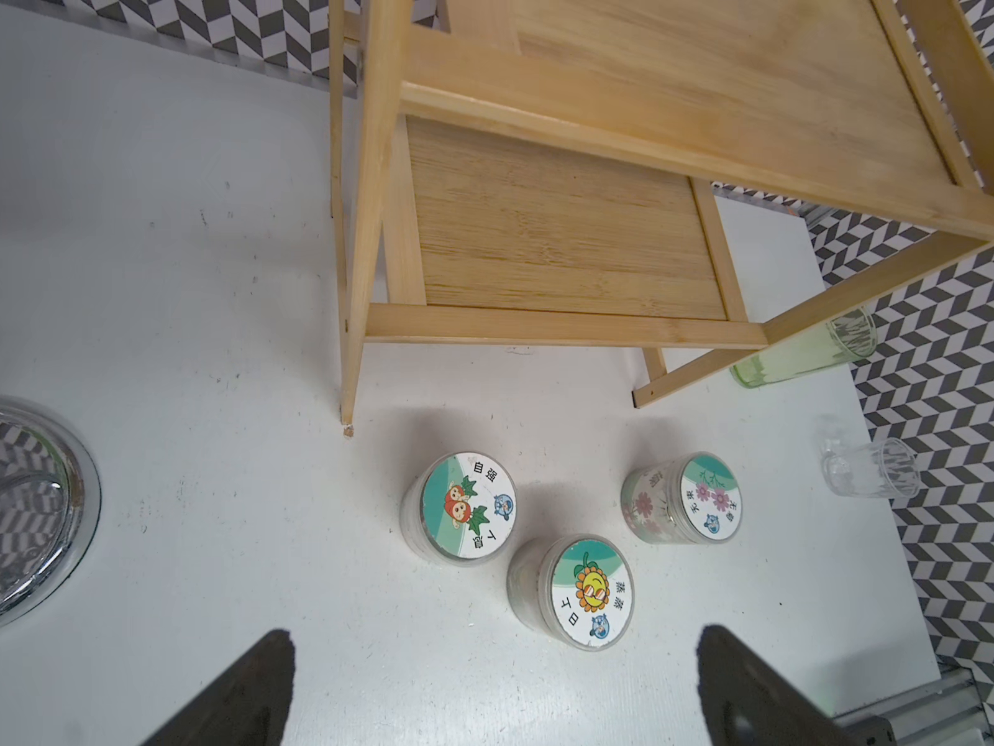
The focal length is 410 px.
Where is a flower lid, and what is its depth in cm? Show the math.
Pixel: (466, 503)
Opposite edges: (421, 505), (515, 505)
Apparent span = 515 - 421 = 94 px
Real span ≈ 7.5 cm
Distance = focal length · real span / apparent span = 410 · 7.5 / 94 = 32.7 cm
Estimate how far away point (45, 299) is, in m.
0.332
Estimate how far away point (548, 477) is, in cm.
44.5
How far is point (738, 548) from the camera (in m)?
0.509
